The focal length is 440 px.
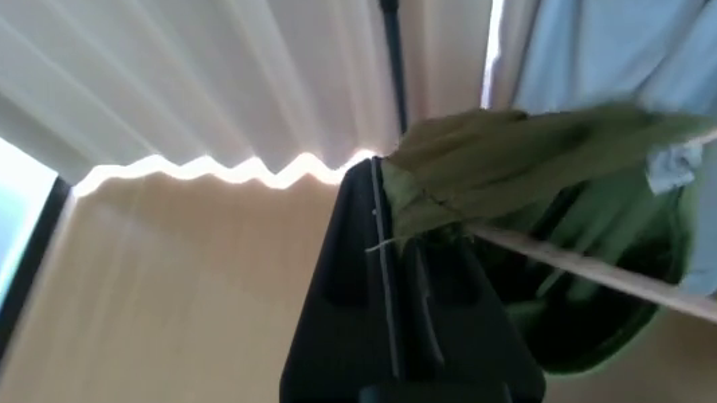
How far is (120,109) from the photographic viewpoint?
119.7cm

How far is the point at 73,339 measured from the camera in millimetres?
1374

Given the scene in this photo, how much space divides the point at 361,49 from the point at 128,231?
3.453 ft

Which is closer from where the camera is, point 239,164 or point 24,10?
point 24,10

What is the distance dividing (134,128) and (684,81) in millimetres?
1291

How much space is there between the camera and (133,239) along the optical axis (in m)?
1.47

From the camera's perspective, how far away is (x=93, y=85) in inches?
43.15

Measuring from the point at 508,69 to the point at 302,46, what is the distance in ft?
1.40

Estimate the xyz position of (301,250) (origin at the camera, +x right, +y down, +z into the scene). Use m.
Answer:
(-0.171, 0.146, 1.327)

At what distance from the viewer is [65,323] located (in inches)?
55.22

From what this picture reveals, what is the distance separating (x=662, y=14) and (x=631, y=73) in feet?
0.38

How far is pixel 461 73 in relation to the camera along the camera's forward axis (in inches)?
37.48

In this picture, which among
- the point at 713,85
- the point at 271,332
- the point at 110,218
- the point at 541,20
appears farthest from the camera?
the point at 110,218

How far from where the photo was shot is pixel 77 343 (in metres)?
1.36

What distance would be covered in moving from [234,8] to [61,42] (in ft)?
1.36

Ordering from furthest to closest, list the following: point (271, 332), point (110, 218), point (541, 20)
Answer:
point (110, 218) > point (271, 332) > point (541, 20)

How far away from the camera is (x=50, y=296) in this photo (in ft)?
4.78

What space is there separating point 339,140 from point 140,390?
91.0 cm

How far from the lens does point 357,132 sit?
1260 millimetres

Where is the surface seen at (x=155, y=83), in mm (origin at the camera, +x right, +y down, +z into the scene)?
(-503, -291, 1081)

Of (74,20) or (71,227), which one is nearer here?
(74,20)

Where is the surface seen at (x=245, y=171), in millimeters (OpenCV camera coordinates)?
(-380, -101, 1479)
